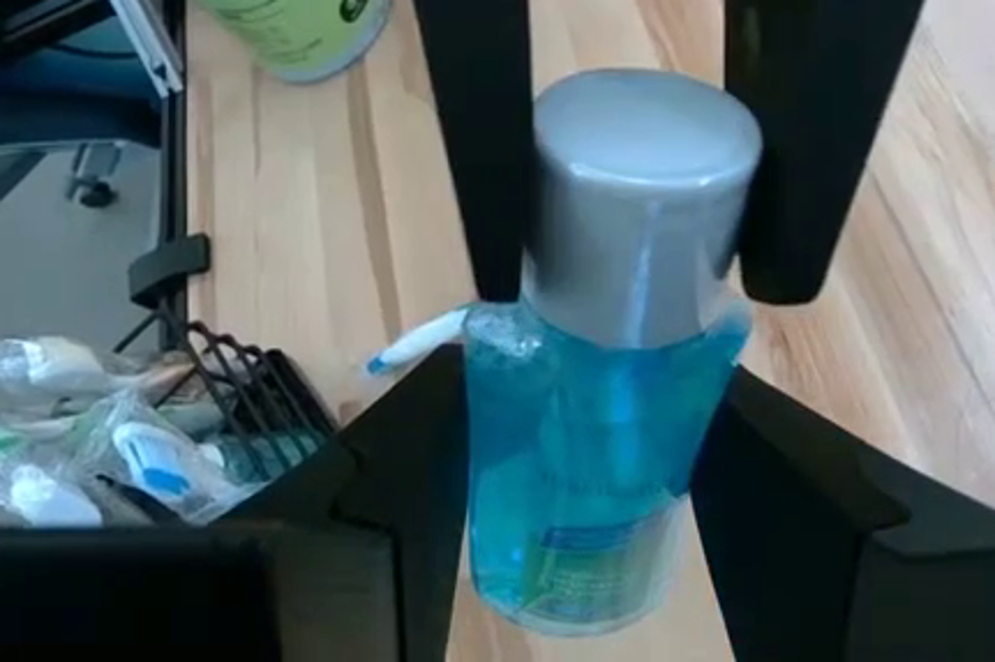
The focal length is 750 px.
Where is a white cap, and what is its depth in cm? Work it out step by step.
Position in the image: (645, 132)
Edges: (634, 346), (651, 72)
Size in pixels = √((651 − 634)² + (346 − 72)²) = 275 px
Actual size ≈ 2.7 cm
Depth = focal length × actual size / size in pixels = 750 × 2.7 / 275 = 7.4 cm
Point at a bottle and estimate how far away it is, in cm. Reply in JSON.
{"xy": [599, 358], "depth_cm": 7.5}
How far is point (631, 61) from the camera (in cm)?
43.2
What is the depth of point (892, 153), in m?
0.36
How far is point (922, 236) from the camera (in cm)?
34.5
